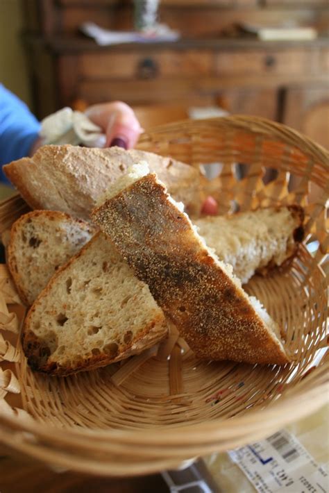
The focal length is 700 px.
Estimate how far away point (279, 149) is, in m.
0.57
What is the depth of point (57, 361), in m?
0.47
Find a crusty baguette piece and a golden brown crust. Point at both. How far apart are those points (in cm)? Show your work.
Crusty baguette piece: pixel (186, 274), depth ~ 46.6 cm
Golden brown crust: pixel (85, 185), depth ~ 52.0 cm
Gap in the image plane ~ 9.7 cm
Depth gap = 52.0 - 46.6 = 5.4 cm
Distance = sqrt(gap in the image plane**2 + depth gap**2) = sqrt(9.7**2 + 5.4**2) = 11.1 cm
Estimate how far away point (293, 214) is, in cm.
56.1
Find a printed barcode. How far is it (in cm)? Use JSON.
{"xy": [283, 447], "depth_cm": 44.8}
